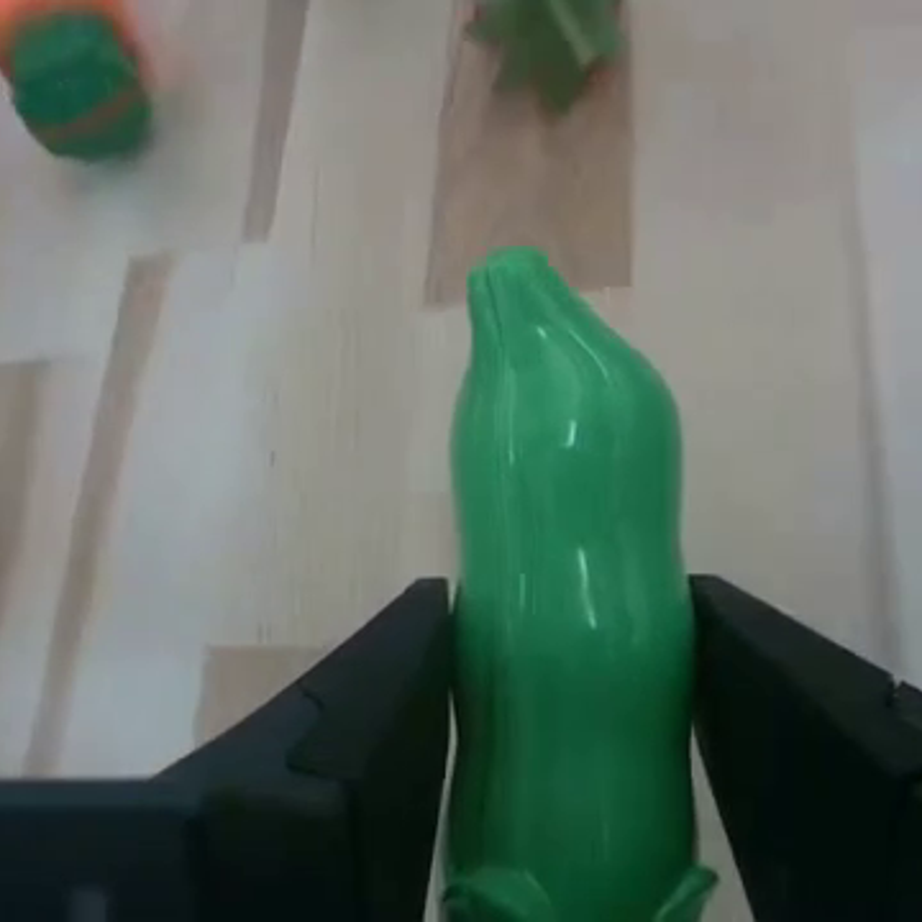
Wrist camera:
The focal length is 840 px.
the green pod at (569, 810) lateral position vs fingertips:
Left 0.2 cm.
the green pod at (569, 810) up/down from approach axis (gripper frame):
Down 0.9 cm.
